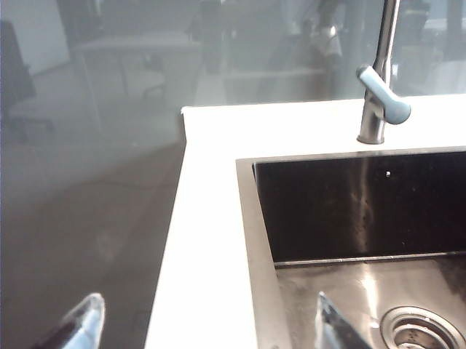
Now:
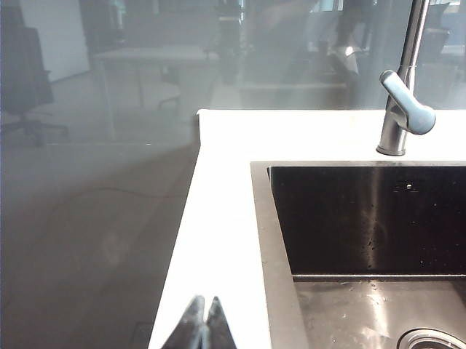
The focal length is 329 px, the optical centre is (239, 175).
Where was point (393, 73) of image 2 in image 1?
[369, 68]
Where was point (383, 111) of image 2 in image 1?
[362, 100]
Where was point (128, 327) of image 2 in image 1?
[128, 320]
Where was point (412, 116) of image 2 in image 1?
[388, 108]
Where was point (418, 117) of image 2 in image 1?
[394, 109]
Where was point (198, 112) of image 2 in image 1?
[182, 110]
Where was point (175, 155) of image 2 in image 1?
[163, 154]
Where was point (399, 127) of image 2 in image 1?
[377, 117]
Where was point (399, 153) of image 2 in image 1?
[378, 141]
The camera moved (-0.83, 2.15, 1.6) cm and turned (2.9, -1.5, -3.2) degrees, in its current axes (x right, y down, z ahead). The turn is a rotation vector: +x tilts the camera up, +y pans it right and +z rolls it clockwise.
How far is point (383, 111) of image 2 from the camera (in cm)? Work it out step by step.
Same point in image 1: (362, 100)
Lens distortion: small
With the camera's turn undone = (362, 100) rotated by (-2.9, 1.5, 3.2) degrees = (374, 124)
Parallax in y = 124 - 111 = 13 px
Pixels from centre = 124 - 175 = -51 px
Depth = (focal length * move down - pixels from centre * move ahead) / parallax = (329 * 2.15 - (-51) * 1.6) / 13 = (707.35 - (-81.6)) / 13 = 788.95 / 13 = 60.7 cm
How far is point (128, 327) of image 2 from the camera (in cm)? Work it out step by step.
Same point in image 1: (128, 320)
Lens distortion: small
With the camera's turn undone = (128, 320) rotated by (-2.9, 1.5, 3.2) degrees = (127, 333)
Parallax in y = 333 - 327 = 6 px, too small to triangulate
Depth by eye ≈ 82.1 cm
